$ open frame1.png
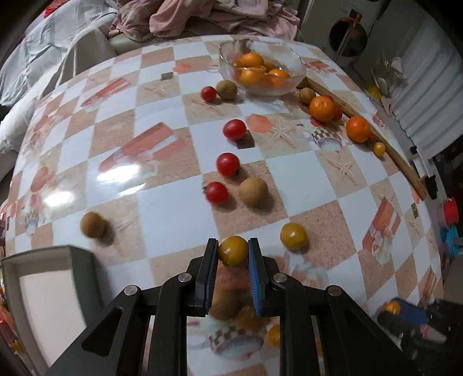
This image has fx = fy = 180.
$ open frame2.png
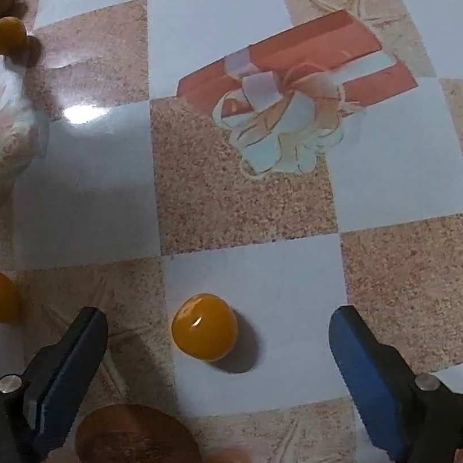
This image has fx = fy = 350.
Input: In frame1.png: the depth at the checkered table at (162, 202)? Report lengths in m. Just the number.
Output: 0.15
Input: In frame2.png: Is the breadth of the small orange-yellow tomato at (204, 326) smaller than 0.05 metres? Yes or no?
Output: yes
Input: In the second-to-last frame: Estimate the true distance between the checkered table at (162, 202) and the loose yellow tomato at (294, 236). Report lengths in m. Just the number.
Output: 0.12
